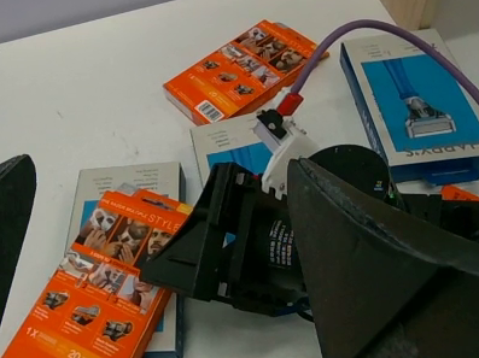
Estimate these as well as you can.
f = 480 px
Q1. Is the box at (x=434, y=135) less than 90 cm away from the gripper tips or not? Answer yes or no.
A1. yes

Q2. Does the orange pack at (x=80, y=342) lie closer than 20 cm to the tips of the claw? Answer yes or no.
A2. no

